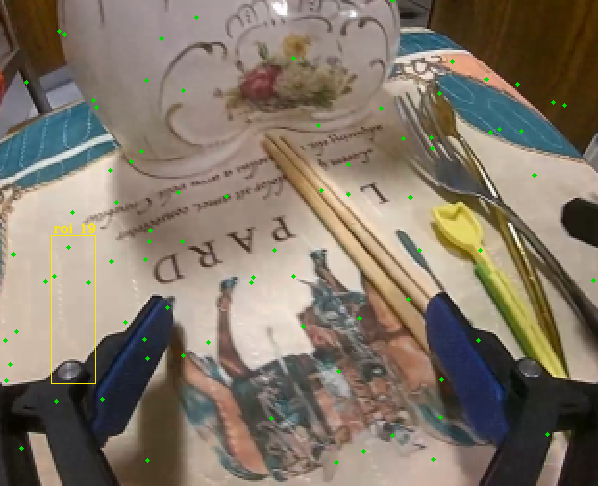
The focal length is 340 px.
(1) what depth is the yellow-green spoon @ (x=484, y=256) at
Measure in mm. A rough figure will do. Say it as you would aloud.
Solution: One hundred thirty-three millimetres
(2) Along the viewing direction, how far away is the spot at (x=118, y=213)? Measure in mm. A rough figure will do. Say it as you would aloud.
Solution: One hundred fifty millimetres
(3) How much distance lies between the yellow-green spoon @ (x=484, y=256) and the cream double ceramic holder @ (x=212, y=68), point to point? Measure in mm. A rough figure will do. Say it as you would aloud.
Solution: One hundred thirty-seven millimetres
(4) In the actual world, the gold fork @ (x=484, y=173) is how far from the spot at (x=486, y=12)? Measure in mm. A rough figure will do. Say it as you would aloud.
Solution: Four hundred eighty-eight millimetres
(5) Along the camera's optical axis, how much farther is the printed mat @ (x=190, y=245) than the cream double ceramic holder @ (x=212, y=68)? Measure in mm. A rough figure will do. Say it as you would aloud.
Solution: Twenty-five millimetres
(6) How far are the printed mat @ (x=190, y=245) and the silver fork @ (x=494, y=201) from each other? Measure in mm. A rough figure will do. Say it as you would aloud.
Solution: One hundred forty-seven millimetres
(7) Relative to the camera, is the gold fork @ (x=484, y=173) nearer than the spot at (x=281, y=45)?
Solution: No
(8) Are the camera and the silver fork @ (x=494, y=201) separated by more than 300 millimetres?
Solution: No
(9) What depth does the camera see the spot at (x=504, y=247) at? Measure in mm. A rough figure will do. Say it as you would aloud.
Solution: One hundred forty-one millimetres
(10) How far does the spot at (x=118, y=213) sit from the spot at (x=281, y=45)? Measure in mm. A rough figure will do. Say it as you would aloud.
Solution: One hundred ten millimetres
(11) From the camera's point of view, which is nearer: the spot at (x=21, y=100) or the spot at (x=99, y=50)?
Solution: The spot at (x=99, y=50)
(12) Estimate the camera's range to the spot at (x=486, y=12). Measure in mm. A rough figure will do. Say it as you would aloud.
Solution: Four hundred seventeen millimetres
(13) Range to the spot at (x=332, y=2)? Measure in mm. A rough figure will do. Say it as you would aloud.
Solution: One hundred eighteen millimetres
